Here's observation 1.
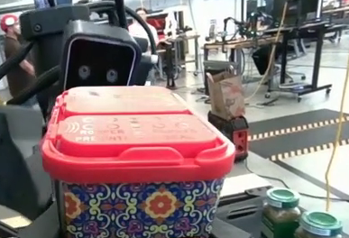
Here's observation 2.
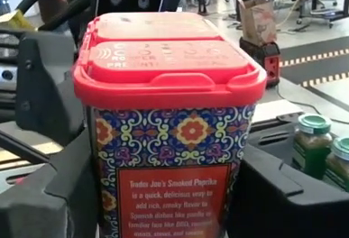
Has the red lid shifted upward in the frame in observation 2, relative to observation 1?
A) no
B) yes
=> B
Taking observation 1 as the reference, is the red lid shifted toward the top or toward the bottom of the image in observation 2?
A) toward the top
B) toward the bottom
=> A
